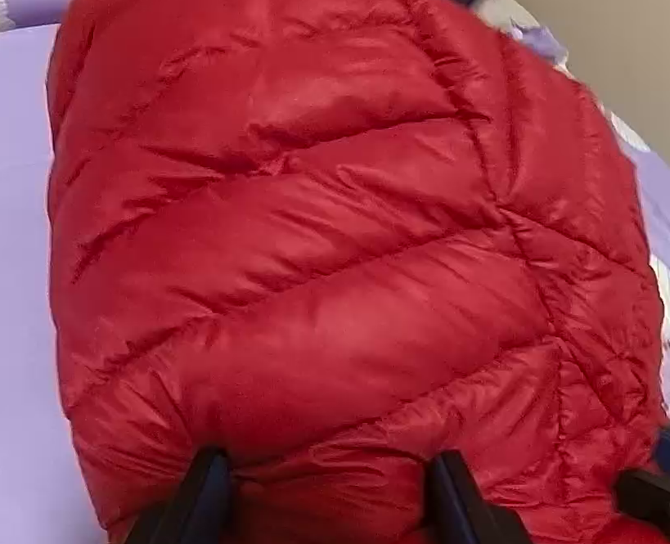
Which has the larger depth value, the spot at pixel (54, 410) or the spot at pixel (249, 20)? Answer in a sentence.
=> In this photo, of the spot at pixel (54, 410) and the spot at pixel (249, 20), the more distant one is the spot at pixel (54, 410).
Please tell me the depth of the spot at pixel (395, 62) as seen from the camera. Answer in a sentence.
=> The spot at pixel (395, 62) lies at roughly 0.124 m from the camera.
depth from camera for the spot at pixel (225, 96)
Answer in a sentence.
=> The spot at pixel (225, 96) has a depth from the camera of 0.119 m.
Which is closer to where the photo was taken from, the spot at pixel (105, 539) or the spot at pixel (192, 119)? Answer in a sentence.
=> When the spot at pixel (105, 539) and the spot at pixel (192, 119) are compared by distance to the camera, the closer is the spot at pixel (192, 119).
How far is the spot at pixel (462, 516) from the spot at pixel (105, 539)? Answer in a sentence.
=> A string stretched from the spot at pixel (462, 516) to the spot at pixel (105, 539) would measure 0.134 m.
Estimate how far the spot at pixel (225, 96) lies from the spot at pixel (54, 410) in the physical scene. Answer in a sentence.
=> The actual distance between the spot at pixel (54, 410) and the spot at pixel (225, 96) is close to 0.142 m.
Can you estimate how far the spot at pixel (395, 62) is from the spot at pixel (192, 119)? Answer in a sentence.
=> The direct distance between the spot at pixel (192, 119) and the spot at pixel (395, 62) works out to 0.054 m.
